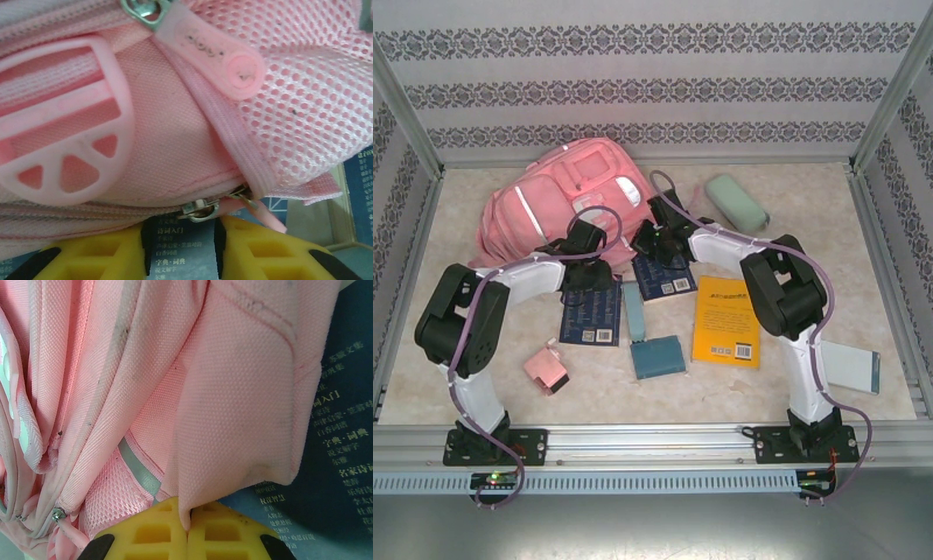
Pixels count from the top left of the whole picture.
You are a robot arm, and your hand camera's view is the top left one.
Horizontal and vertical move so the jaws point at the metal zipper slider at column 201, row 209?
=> Right: 0.2in, up: 0.6in
